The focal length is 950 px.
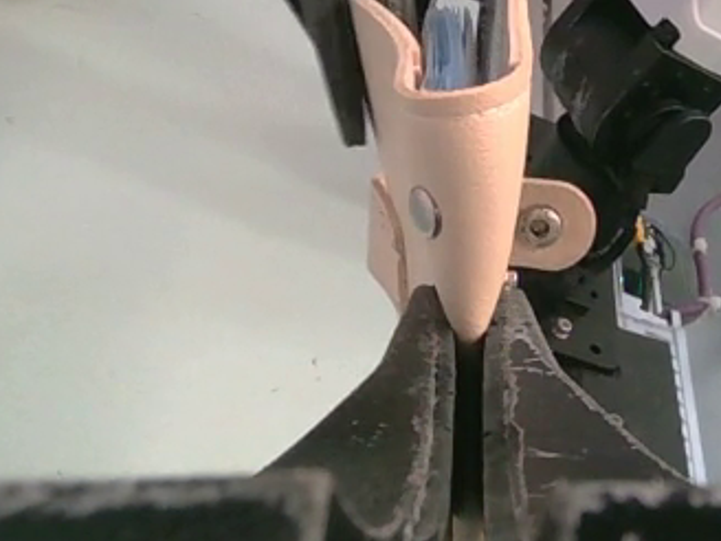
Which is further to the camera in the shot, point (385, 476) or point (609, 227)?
point (609, 227)

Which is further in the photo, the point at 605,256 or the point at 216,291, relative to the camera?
the point at 605,256

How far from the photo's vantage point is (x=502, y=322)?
12.3cm

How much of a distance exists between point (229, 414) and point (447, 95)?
11.80 inches

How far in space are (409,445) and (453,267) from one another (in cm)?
3.6

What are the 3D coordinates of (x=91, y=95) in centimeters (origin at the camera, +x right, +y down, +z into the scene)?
(-13.2, -8.8, 48.6)

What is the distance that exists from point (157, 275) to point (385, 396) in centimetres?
33.9

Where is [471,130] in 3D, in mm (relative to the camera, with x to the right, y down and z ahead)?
(13, -17, 110)

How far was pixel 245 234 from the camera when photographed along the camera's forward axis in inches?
18.13

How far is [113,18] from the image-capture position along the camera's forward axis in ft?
1.754

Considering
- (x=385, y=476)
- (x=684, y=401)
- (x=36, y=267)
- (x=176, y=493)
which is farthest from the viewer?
(x=684, y=401)

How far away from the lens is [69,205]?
436 mm

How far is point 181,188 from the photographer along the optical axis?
46.6 centimetres

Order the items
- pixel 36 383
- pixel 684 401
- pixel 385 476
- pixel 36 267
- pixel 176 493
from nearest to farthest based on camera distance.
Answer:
pixel 176 493 < pixel 385 476 < pixel 36 383 < pixel 36 267 < pixel 684 401

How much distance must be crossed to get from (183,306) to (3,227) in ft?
0.264

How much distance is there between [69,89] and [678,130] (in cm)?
29.9

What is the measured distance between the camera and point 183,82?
0.519m

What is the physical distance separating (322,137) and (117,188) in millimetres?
124

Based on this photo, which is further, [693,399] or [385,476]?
[693,399]

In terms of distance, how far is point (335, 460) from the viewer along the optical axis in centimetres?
8.4

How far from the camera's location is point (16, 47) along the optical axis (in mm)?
492

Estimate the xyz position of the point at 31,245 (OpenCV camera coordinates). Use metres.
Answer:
(-0.135, -0.012, 0.415)

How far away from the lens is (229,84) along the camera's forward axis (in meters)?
0.533
